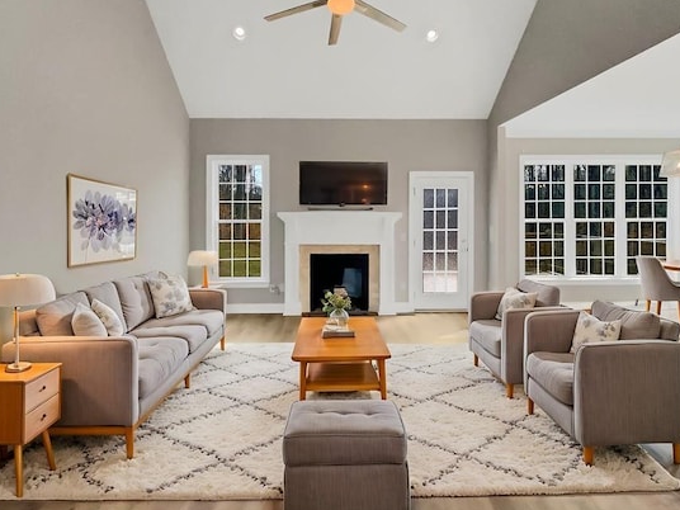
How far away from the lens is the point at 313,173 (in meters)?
7.23

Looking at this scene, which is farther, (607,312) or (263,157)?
(263,157)

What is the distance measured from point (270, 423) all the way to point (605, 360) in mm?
2147

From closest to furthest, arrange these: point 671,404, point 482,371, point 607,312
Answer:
1. point 671,404
2. point 607,312
3. point 482,371

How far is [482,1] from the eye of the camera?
555 cm

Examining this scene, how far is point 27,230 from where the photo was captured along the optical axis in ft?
11.2

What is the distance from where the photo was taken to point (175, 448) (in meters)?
3.03

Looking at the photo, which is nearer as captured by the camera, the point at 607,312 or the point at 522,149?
the point at 607,312

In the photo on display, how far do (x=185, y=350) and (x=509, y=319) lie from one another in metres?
2.57

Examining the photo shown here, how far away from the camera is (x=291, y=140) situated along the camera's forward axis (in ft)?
24.1

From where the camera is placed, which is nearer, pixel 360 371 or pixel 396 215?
pixel 360 371

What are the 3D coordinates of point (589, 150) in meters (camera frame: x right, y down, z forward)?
(4.02, -1.69, 7.88)

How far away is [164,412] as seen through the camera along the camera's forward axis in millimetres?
3588

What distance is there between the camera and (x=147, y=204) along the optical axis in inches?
223

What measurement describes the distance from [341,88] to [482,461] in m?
5.32

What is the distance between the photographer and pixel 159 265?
6055mm

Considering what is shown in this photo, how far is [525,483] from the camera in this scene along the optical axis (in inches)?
103

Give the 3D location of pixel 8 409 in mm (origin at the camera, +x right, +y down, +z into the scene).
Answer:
(-1704, 790, 2491)

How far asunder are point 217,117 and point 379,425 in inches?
241

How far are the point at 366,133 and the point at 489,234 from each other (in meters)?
2.41

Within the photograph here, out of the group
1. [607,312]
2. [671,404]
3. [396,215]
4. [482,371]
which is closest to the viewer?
[671,404]

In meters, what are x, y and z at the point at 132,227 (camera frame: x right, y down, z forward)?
(-2.23, -0.30, 5.18)

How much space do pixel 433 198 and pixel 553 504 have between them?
5.51 metres
